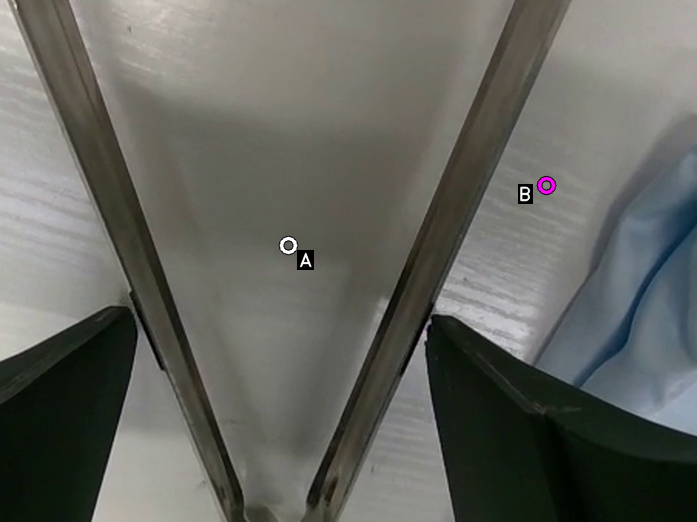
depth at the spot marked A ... 14 cm
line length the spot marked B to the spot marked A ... 6 cm
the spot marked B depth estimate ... 14 cm
